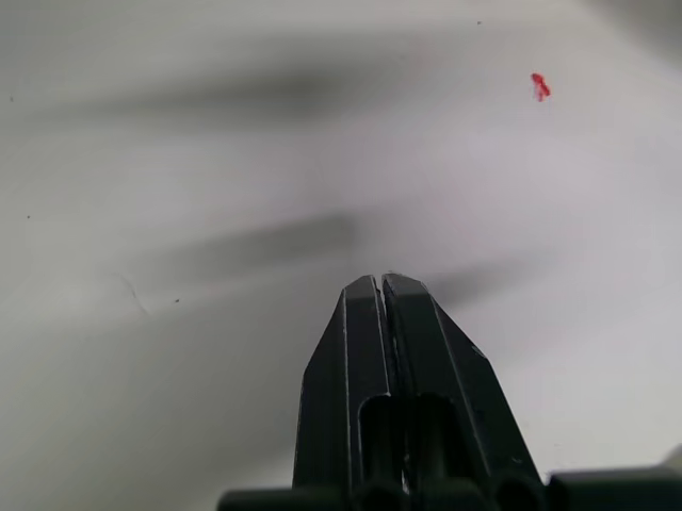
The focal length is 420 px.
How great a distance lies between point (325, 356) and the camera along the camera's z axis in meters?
0.071

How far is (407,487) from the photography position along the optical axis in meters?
0.060

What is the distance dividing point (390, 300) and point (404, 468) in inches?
1.16

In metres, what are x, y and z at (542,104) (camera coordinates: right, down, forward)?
(0.098, -0.075, 0.203)

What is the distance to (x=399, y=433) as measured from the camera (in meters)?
0.063

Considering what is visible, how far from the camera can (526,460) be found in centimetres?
5.8

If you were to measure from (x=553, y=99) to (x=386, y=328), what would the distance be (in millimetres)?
188

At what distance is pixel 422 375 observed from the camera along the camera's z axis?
0.212ft

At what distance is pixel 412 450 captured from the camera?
0.062 m

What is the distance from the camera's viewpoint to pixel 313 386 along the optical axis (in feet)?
0.220

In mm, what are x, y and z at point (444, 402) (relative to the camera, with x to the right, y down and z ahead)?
(15, 22, 62)

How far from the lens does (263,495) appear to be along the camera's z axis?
56 mm

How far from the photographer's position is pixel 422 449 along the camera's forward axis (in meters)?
0.062

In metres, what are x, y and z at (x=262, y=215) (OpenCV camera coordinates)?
(-0.028, -0.014, 0.143)
